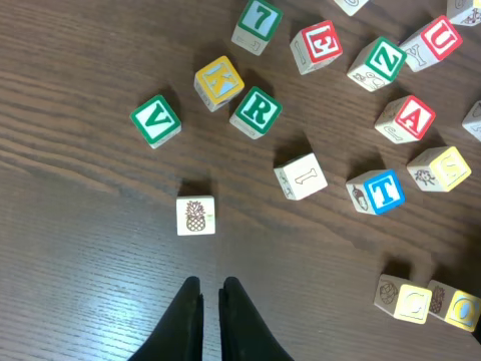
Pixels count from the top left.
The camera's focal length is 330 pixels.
Operator: Suppose a light puff of air blows the plain cube at (301, 176) slightly toward the camera's left. Do the plain cube at (301, 176) and the yellow-faced cube at (218, 81) end up further apart or closer together?
Robot: closer together
Operator: Sweeping the plain cube at (301, 176) away from the yellow-faced cube at (218, 81) means moving it which way in the image, right or left?
Robot: right
